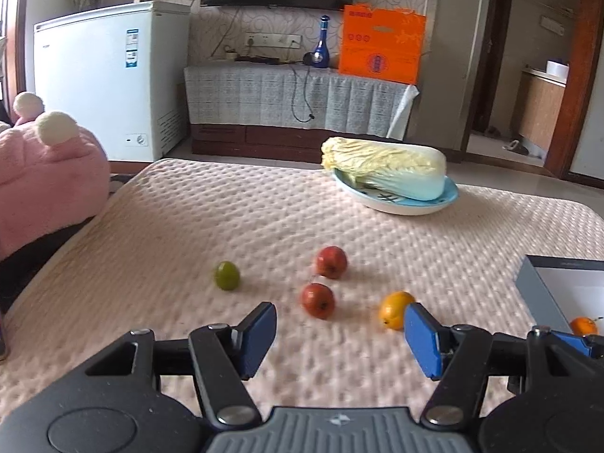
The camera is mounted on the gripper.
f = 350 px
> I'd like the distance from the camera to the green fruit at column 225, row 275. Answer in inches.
12.7 in.
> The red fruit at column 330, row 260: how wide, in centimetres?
3.2 cm.
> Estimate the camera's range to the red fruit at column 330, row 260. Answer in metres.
0.358 m.
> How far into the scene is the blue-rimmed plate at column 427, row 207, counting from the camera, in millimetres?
493 mm.
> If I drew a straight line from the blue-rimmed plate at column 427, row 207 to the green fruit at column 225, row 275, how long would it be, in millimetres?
298 mm.
